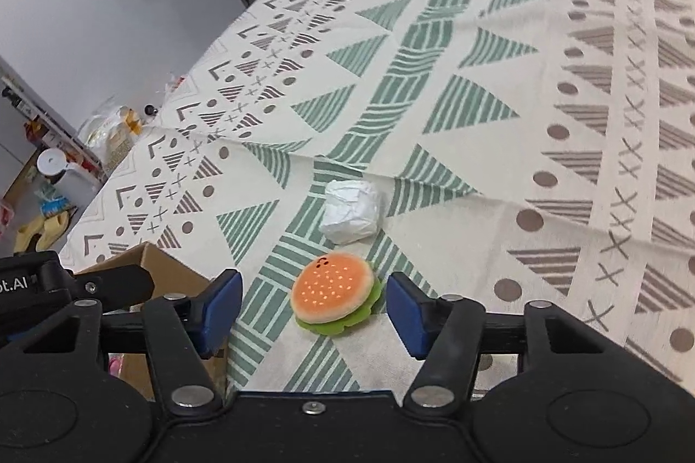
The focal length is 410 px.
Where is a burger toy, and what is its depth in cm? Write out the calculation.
Pixel: (333, 294)
Opposite edges: (294, 313), (373, 272)
Size in the image = sqrt((373 - 294)^2 + (313 - 272)^2) = 89 px
Real size ≈ 5.8 cm
Distance from the camera = focal length * real size / size in the image = 410 * 5.8 / 89 = 26.7 cm
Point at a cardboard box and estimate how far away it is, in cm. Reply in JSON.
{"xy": [171, 277], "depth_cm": 27.4}
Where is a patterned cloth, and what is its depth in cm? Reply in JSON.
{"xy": [528, 101], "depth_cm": 29.2}
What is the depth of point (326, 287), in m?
0.25
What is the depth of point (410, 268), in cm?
26.6
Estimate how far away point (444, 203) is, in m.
0.27
